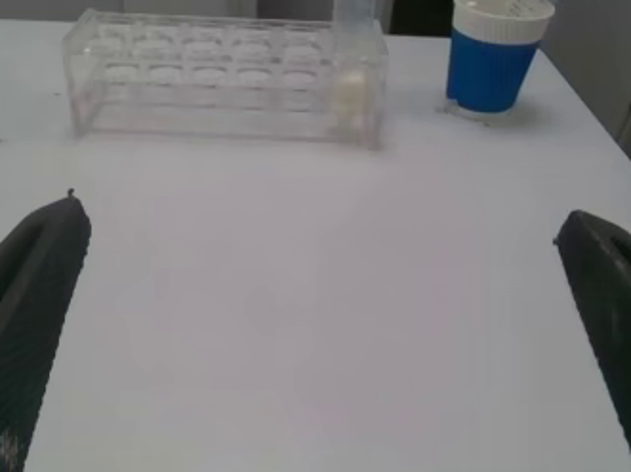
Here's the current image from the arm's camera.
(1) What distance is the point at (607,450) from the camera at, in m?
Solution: 0.29
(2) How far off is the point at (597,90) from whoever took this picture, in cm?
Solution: 163
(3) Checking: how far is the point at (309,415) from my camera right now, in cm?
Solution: 29
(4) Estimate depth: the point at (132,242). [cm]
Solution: 38
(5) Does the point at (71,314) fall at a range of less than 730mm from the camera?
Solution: Yes
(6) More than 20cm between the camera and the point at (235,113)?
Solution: Yes
